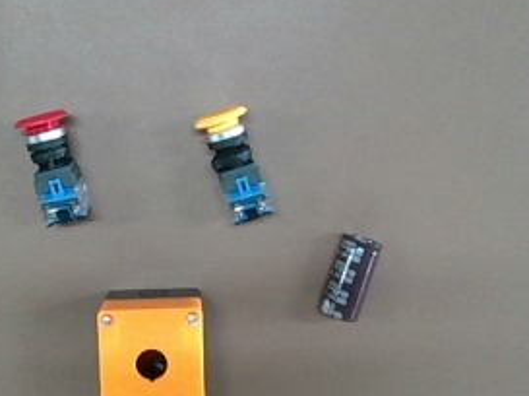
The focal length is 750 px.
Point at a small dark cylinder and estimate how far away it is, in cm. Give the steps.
Pixel: (349, 276)
Opposite edges: (335, 319), (362, 238)
Size in the image = sqrt((362 - 335)^2 + (319 - 238)^2) = 85 px
Real size ≈ 6.3 cm
Depth = focal length * real size / size in the image = 750 * 6.3 / 85 = 55.6 cm
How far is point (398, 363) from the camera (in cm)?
58.8
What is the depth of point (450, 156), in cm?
56.9
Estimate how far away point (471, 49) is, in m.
0.560
